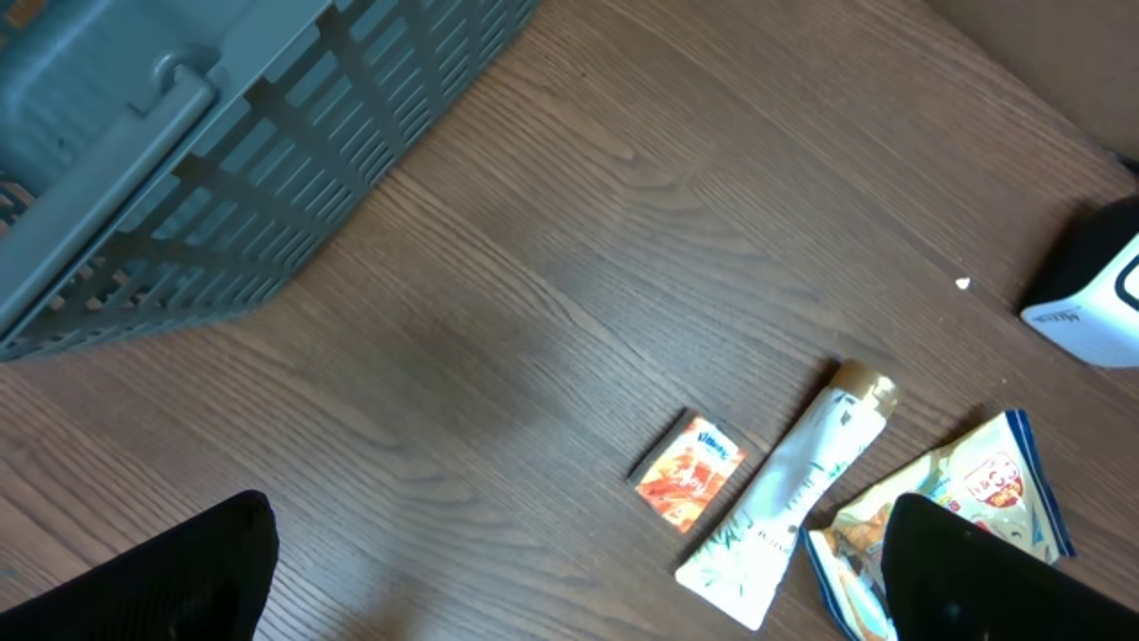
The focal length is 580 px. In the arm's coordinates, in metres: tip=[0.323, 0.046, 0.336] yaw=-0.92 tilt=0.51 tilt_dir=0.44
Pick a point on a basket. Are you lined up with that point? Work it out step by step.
Basket: at (187, 171)
Going straight down, the gripper lands at: (517, 384)
Gap right in the picture ≈ -0.126 m
Gap up in the picture ≈ 0.091 m
Picture right, in the arm's axes = (cos(yaw), sin(yaw)) = (cos(-0.92), sin(-0.92)) = (0.606, -0.796)
Picture up, in the arm's axes = (-sin(yaw), cos(yaw)) = (0.796, 0.606)
Move = gap right * picture right + gap up * picture up = -0.126 * (0.606, -0.796) + 0.091 * (0.796, 0.606) = (-0.004, 0.155) m
Goal = tip + move = (0.323, 0.046) + (-0.004, 0.155) = (0.319, 0.201) m
Length of the move = sqrt((-0.004)^2 + 0.155^2) = 0.155 m
Lined up (within 0.02 m)? 0.155 >= 0.02, so no
